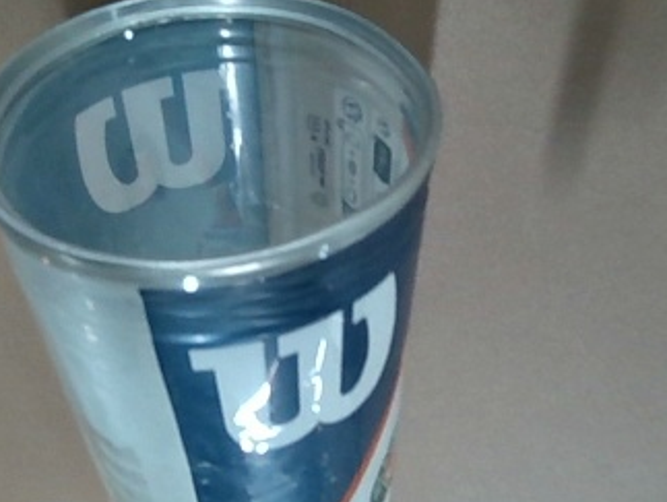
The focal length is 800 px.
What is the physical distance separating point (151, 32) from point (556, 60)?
82 mm

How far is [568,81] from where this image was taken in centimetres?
16.8

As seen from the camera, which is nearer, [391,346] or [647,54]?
[391,346]

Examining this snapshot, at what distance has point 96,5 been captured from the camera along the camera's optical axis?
16.3 centimetres

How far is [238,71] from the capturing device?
16.3 cm

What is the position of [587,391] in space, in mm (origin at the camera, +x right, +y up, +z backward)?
(77, -43, -241)

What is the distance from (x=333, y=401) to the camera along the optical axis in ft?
0.441

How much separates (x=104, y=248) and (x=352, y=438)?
0.069 metres

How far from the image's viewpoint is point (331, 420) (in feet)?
0.453

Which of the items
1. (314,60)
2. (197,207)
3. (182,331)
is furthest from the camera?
(197,207)

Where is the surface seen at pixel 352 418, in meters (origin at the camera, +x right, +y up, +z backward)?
(0.003, -0.030, -0.142)

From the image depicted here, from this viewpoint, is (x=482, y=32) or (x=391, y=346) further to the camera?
(x=482, y=32)

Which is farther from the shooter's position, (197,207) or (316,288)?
(197,207)

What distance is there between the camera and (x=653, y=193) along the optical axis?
0.187 metres

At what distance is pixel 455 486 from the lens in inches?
11.15

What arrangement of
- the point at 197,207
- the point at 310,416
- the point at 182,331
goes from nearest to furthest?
1. the point at 182,331
2. the point at 310,416
3. the point at 197,207

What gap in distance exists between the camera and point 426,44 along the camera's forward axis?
164mm

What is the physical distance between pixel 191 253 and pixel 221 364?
0.077 meters

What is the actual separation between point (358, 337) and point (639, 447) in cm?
17.3

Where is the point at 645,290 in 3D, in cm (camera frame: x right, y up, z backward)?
(8.3, -1.0, -20.9)

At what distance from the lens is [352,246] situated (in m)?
0.111

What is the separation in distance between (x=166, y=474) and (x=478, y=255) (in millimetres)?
99

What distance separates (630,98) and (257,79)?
80 mm
